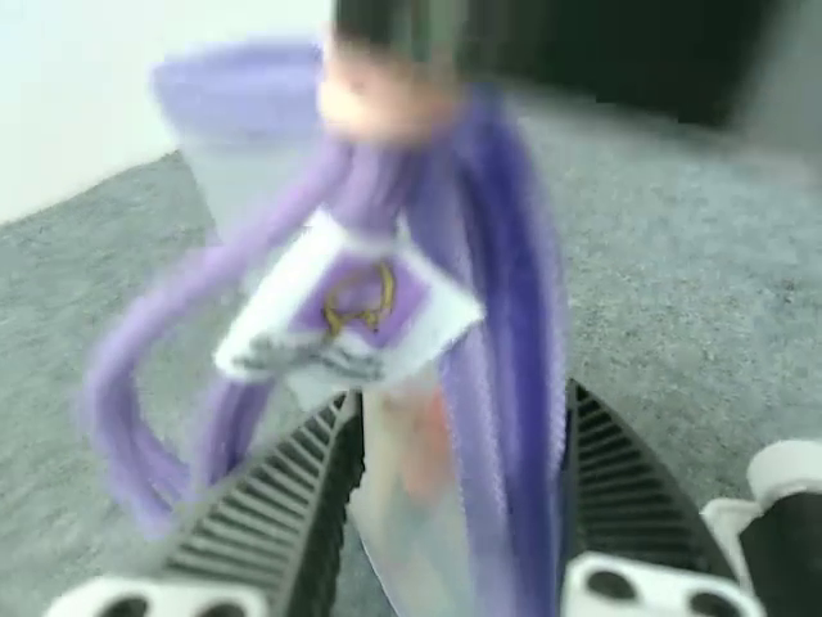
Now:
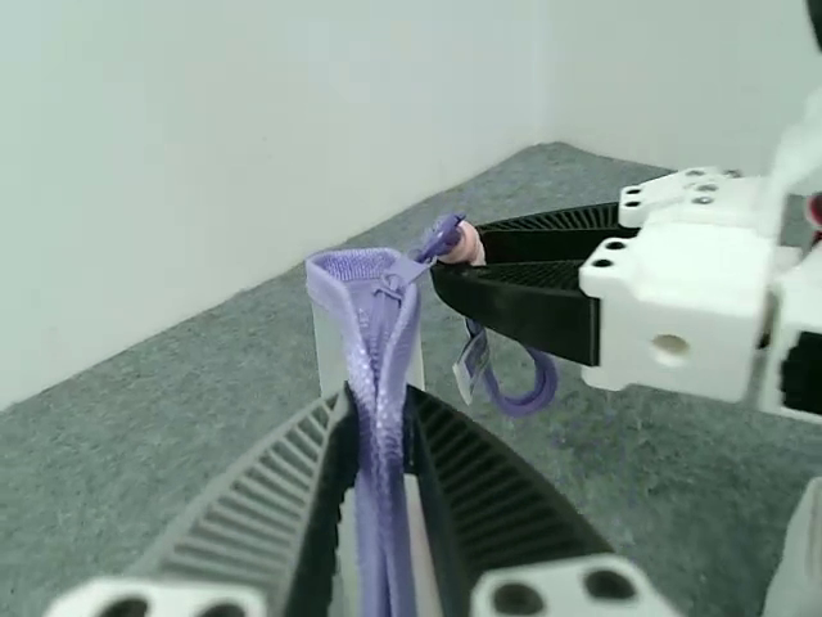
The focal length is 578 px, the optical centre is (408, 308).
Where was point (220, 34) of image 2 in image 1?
out of view
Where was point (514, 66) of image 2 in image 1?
out of view
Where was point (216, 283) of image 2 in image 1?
out of view
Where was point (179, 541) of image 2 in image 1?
on the gripper
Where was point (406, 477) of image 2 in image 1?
moved
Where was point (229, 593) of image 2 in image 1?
on the gripper
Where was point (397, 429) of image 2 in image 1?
moved
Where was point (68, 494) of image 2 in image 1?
out of view
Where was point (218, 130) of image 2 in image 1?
out of view
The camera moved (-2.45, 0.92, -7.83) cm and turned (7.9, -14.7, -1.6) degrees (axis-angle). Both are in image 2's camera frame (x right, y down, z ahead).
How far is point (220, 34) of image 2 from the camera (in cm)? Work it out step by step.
In image 1: out of view, so can't triangulate
Depth ≈ 49.7 cm
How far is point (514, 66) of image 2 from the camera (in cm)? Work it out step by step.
In image 1: out of view, so can't triangulate
Depth ≈ 75.0 cm
